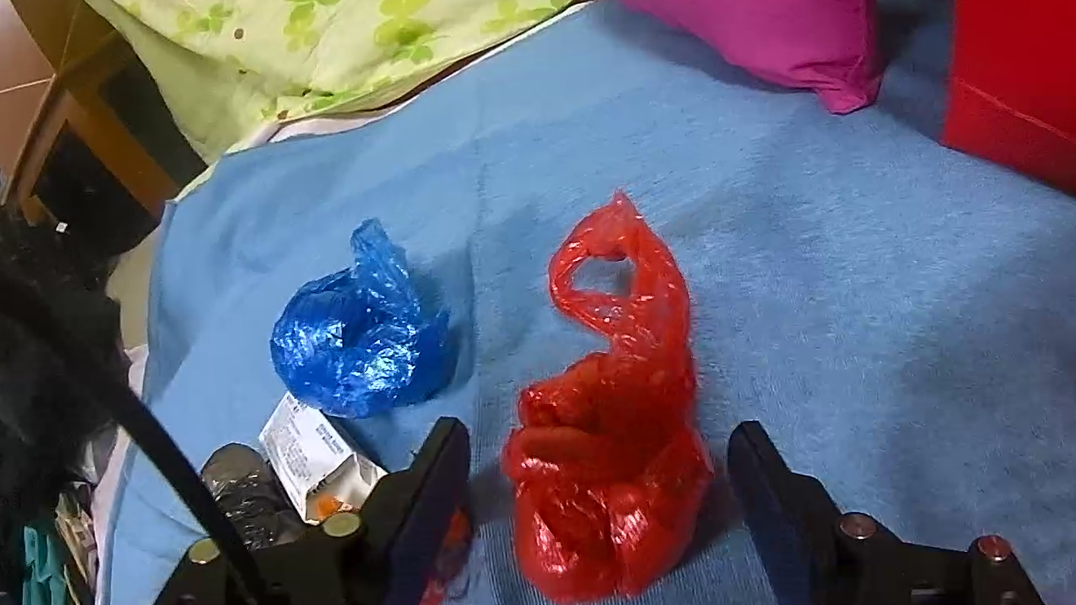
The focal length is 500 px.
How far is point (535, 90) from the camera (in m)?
0.389
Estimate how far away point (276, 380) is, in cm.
29.8
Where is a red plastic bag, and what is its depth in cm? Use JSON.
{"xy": [606, 462], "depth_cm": 12.8}
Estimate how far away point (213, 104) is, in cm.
71.4
